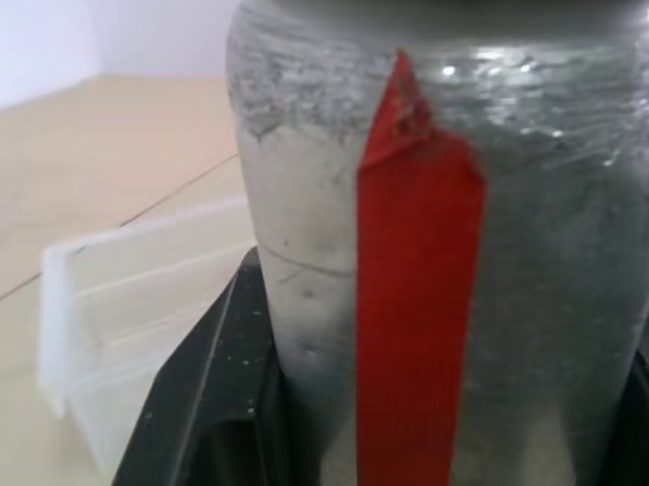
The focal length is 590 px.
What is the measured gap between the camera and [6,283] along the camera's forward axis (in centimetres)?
31.4

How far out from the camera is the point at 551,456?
0.063 metres

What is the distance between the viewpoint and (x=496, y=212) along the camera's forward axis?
56 millimetres

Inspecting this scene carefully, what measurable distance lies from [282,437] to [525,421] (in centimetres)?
2.6

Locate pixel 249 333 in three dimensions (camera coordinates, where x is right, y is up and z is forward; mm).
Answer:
(-8, -10, 69)

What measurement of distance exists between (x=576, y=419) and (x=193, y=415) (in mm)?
40

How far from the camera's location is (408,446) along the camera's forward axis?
0.203 ft

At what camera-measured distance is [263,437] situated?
0.204 ft

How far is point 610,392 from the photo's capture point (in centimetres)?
6.2

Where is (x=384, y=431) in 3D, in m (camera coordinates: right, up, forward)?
(0.006, -0.019, 0.061)

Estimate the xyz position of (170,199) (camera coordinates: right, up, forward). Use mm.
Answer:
(-101, 30, 398)

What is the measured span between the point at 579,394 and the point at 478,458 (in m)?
0.013

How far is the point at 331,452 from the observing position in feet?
0.219

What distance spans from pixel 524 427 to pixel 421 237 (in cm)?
2.2

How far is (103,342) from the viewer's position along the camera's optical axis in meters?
0.248

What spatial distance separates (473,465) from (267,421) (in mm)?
22

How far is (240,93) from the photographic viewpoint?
0.063 meters
